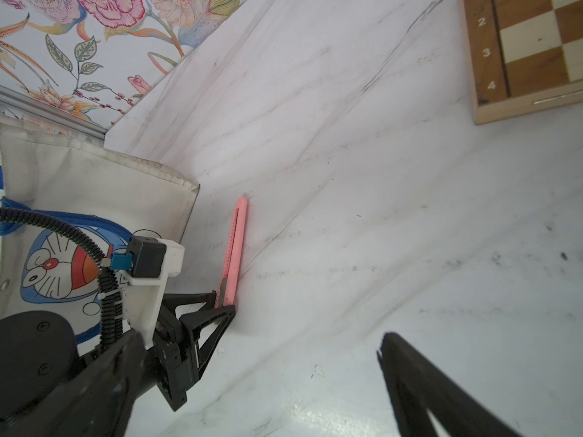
depth at the point at (545, 34) (inches)	7.1
camera distance difference the point at (376, 123) vs the point at (104, 294) (inches)	2.9
the point at (290, 244) z-depth (inches)	11.4
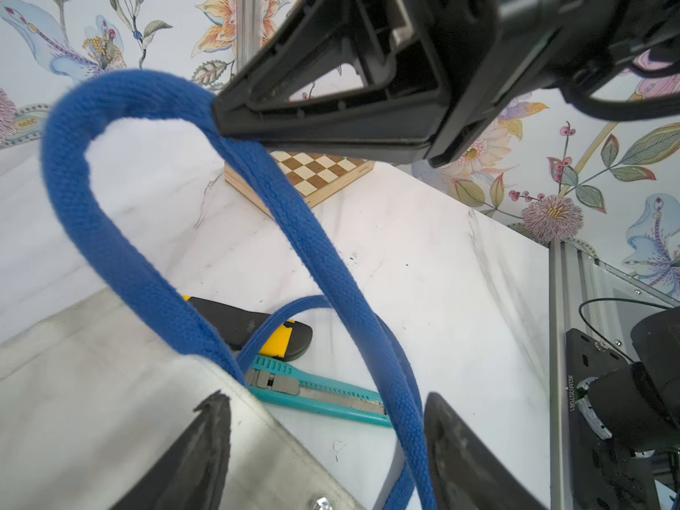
depth at the point at (212, 116) (inches)	4.0
camera distance difference the point at (540, 461) vs the point at (398, 35) (inches)	7.5
the point at (129, 86) z-depth (inches)	4.0
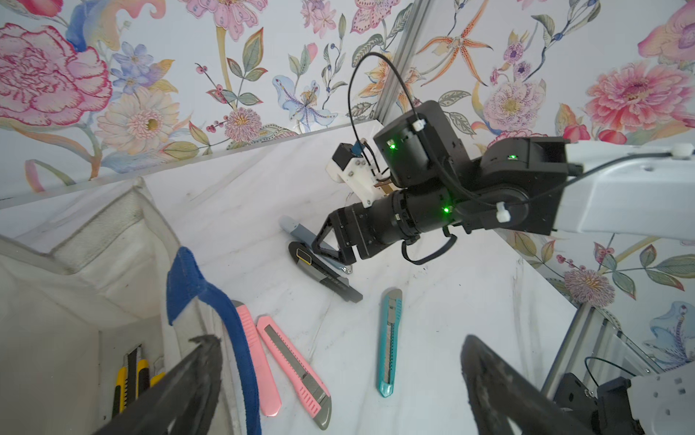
depth at the point at (121, 282) (inches)	8.5
the point at (91, 401) z-depth (inches)	10.8
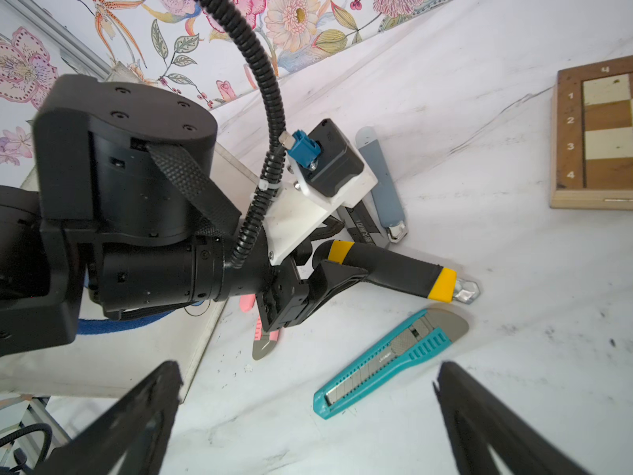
depth at the point at (152, 216) (inches)	4.8
the point at (361, 320) z-depth (inches)	11.2
